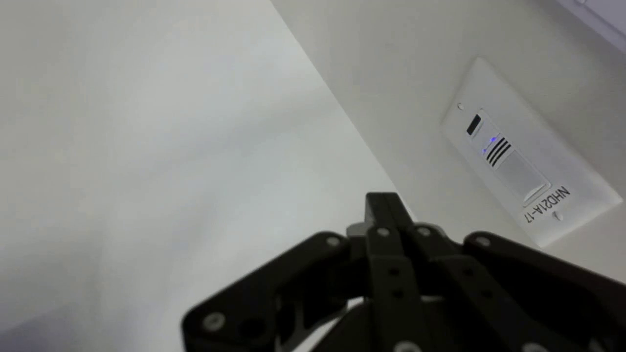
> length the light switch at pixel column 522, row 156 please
11.5 cm
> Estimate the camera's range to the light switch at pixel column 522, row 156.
22.6 cm
